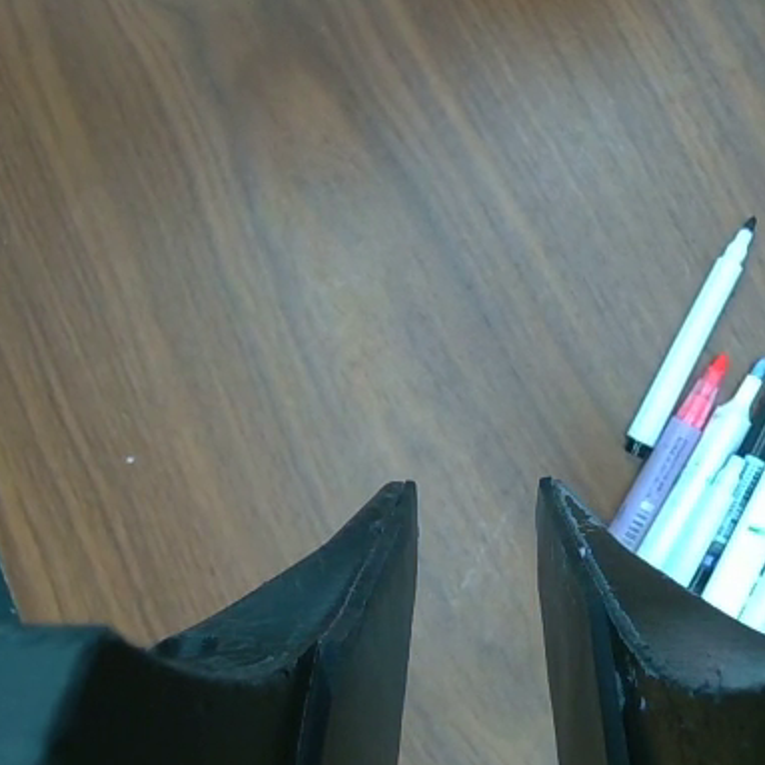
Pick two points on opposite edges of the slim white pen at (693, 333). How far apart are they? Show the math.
True span ≈ 8.8 cm
Opposite edges: (634, 453), (752, 215)
Apparent span = √((752 − 634)² + (453 − 215)²) = 266 px
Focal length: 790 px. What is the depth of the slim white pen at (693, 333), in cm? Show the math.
Distance from the camera = focal length × true span ÷ apparent span = 790 × 8.8 ÷ 266 = 26.1 cm
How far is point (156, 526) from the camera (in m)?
0.299
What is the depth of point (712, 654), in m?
0.071
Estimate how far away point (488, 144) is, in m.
0.280
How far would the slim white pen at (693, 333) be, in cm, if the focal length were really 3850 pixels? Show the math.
Distance from the camera = focal length × true span ÷ apparent span = 3850 × 8.8 ÷ 266 = 127.4 cm
